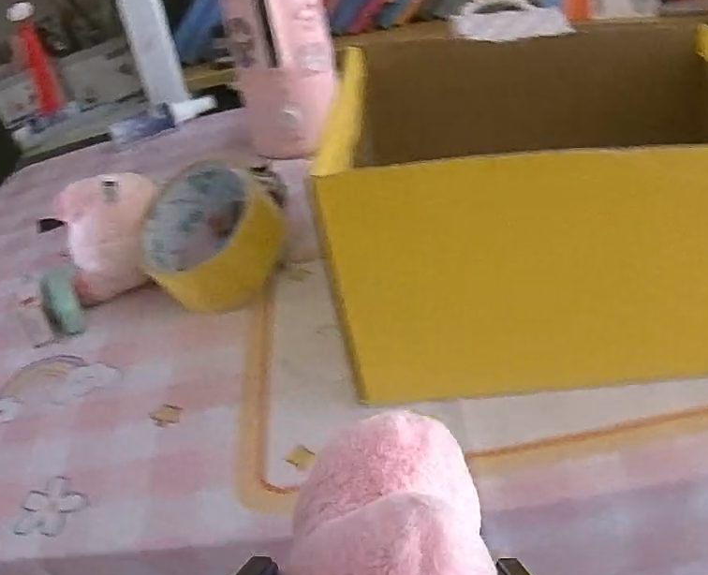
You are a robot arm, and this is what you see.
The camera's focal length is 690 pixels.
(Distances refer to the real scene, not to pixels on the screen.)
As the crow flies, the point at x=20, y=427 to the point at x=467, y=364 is 25.2 cm.
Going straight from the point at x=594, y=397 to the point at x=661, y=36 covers 26.4 cm.
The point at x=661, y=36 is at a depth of 41.5 cm.
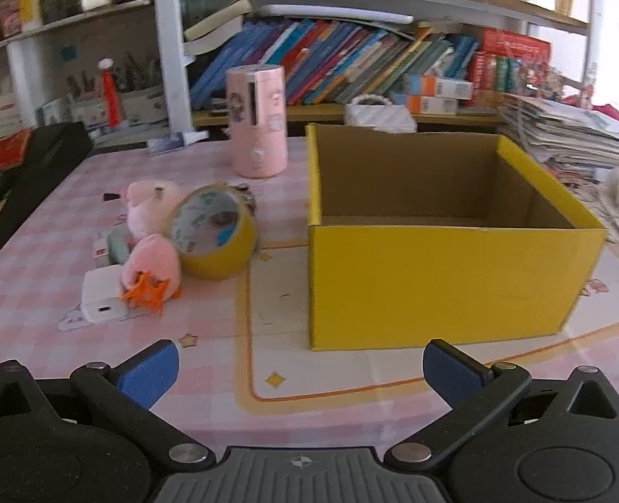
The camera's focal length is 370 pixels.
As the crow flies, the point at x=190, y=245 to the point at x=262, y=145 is 21.1 cm.
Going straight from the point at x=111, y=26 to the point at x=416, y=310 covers 101.8 cm.
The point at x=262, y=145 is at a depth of 53.4 cm.
